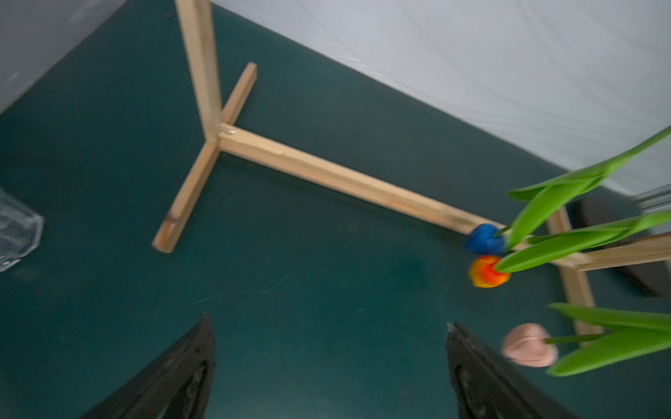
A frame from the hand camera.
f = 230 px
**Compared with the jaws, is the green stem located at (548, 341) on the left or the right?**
right

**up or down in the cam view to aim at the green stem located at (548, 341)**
down

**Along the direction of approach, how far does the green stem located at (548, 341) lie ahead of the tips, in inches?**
3.2 inches

